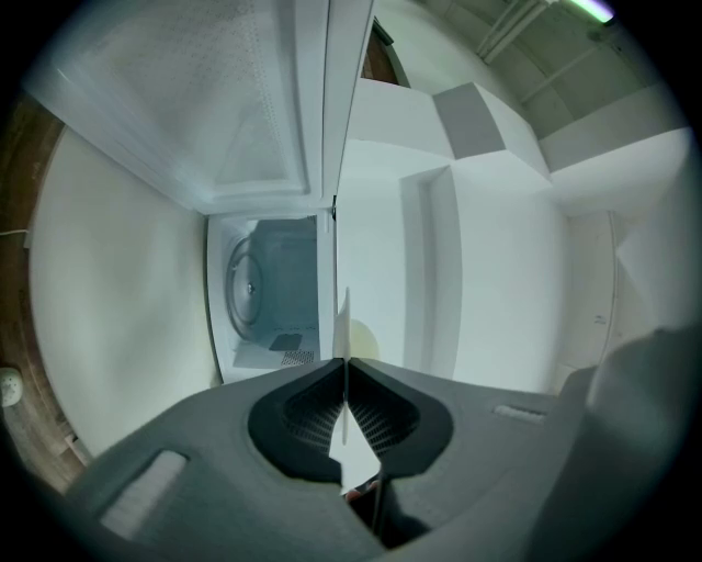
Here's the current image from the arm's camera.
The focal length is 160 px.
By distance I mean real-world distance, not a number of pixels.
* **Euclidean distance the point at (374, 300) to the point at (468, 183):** 625 mm.
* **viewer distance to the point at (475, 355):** 573 mm.
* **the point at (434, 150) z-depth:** 476 mm.
